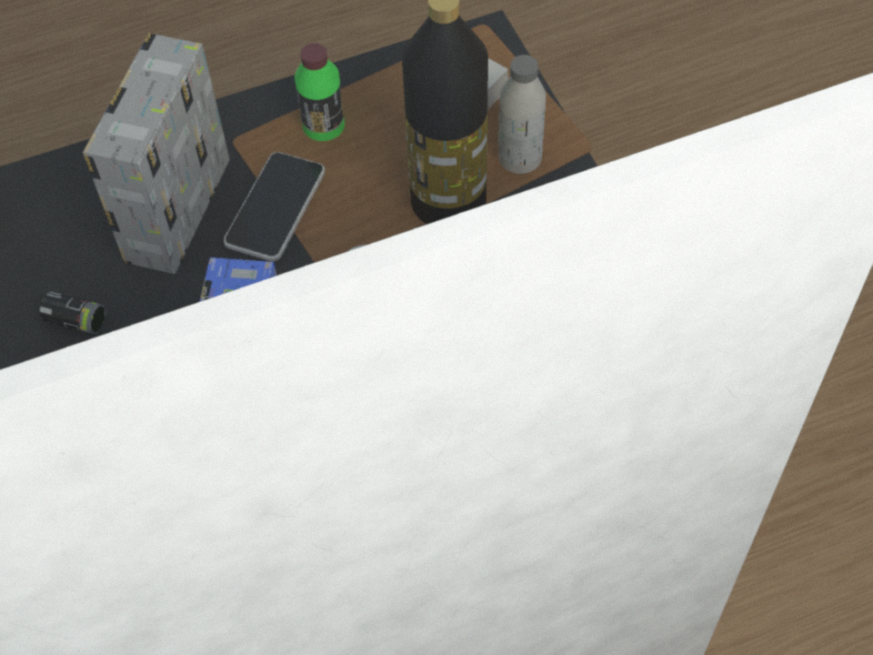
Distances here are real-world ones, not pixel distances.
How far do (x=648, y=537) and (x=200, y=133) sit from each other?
65.5 cm

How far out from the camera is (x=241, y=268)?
1.268 m

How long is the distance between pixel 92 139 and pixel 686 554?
777 millimetres

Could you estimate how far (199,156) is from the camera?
1.514 m

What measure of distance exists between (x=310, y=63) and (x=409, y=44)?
198mm

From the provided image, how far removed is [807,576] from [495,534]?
1170mm

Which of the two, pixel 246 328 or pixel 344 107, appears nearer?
pixel 246 328

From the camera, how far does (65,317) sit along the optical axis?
1.463 meters

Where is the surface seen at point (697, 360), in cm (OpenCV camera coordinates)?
(21.4, 2.7, 110.9)

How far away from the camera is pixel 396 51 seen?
5.573 feet

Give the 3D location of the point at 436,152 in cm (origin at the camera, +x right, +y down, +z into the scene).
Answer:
(0.0, -18.5, 143.3)

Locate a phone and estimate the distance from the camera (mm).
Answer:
(274, 206), 1558 mm

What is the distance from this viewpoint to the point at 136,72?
56.14 inches

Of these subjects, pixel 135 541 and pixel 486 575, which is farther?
pixel 486 575

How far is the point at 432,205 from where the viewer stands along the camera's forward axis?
1.513m

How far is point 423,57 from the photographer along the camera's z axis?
134.1 centimetres

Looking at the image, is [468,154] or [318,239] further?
[318,239]

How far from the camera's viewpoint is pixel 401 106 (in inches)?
64.84
